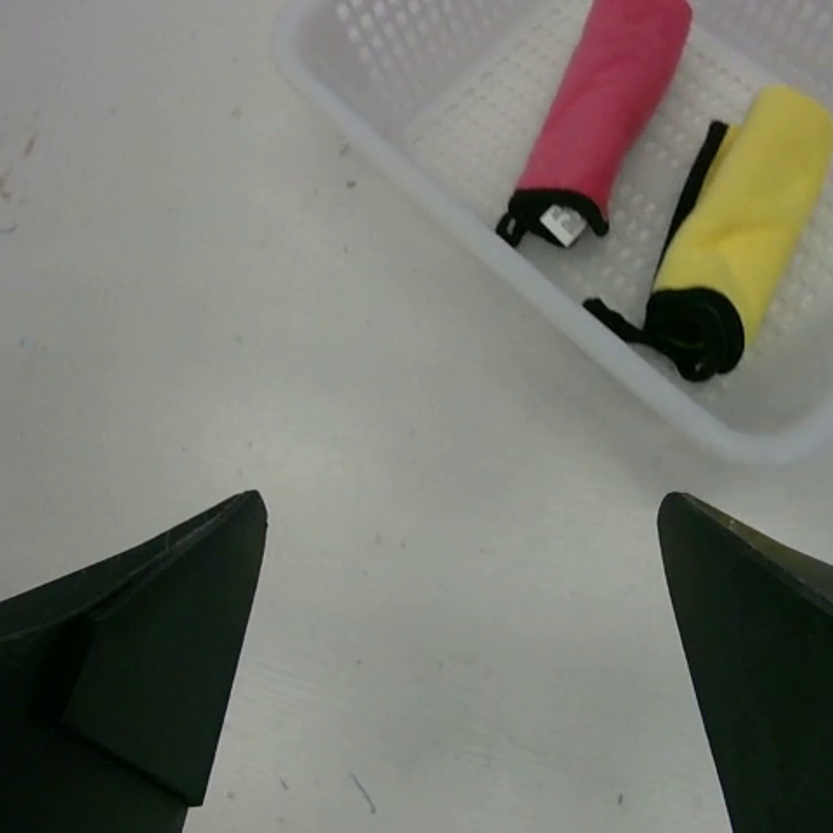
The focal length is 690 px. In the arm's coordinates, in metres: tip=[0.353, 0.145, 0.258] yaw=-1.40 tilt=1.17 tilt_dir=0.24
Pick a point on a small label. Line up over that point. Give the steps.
Small label: pixel (563, 221)
Spot straight below the gripper: (534, 580)
Gap right in the image: about 0.024 m
Gap up in the image: about 0.187 m
Image right, in the arm's axes = (cos(yaw), sin(yaw)) = (cos(-1.40), sin(-1.40)) = (0.170, -0.985)
Image up, in the arm's axes = (-sin(yaw), cos(yaw)) = (0.985, 0.170)
Move = gap right * image right + gap up * image up = 0.024 * (0.170, -0.985) + 0.187 * (0.985, 0.170) = (0.188, 0.008) m
Goal = tip + move = (0.353, 0.145) + (0.188, 0.008) = (0.541, 0.153) m
Distance to move = sqrt(0.188^2 + 0.008^2) = 0.188 m
Lined up before the move (within 0.02 m)? 0.188 >= 0.02, so no
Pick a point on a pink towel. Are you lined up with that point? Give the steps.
Pink towel: pixel (623, 61)
Spot straight below the gripper: (534, 580)
Gap right in the image: about 0.061 m
Gap up in the image: about 0.277 m
Image right, in the arm's axes = (cos(yaw), sin(yaw)) = (cos(-1.40), sin(-1.40)) = (0.170, -0.985)
Image up, in the arm's axes = (-sin(yaw), cos(yaw)) = (0.985, 0.170)
Move = gap right * image right + gap up * image up = 0.061 * (0.170, -0.985) + 0.277 * (0.985, 0.170) = (0.283, -0.013) m
Goal = tip + move = (0.353, 0.145) + (0.283, -0.013) = (0.636, 0.132) m
Distance to move = sqrt(0.283^2 + (-0.013)^2) = 0.283 m
Lined up (within 0.02 m)? 0.283 >= 0.02, so no
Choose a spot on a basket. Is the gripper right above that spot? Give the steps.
Basket: pixel (439, 87)
Spot straight below the gripper: (534, 580)
Gap right in the image: about -0.052 m
Gap up in the image: about 0.312 m
Image right, in the arm's axes = (cos(yaw), sin(yaw)) = (cos(-1.40), sin(-1.40)) = (0.170, -0.985)
Image up, in the arm's axes = (-sin(yaw), cos(yaw)) = (0.985, 0.170)
Move = gap right * image right + gap up * image up = -0.052 * (0.170, -0.985) + 0.312 * (0.985, 0.170) = (0.298, 0.104) m
Goal = tip + move = (0.353, 0.145) + (0.298, 0.104) = (0.651, 0.249) m
Distance to move = sqrt(0.298^2 + 0.104^2) = 0.316 m
Lined up (within 0.02 m)? 0.316 >= 0.02, so no
